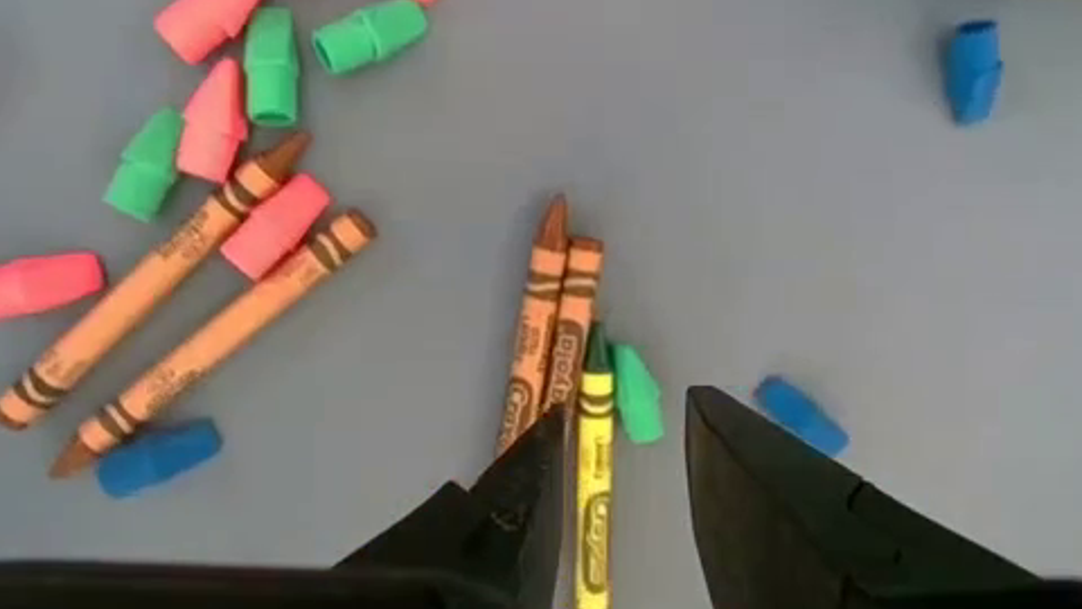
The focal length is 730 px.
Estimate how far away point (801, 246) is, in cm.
19.4
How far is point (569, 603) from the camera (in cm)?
20.6
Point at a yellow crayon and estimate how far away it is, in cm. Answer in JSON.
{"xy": [593, 402], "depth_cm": 17.9}
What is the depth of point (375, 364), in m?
0.182
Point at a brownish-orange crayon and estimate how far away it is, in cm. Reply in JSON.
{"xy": [77, 350], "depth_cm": 16.0}
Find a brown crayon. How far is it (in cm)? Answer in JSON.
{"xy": [548, 251], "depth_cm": 17.1}
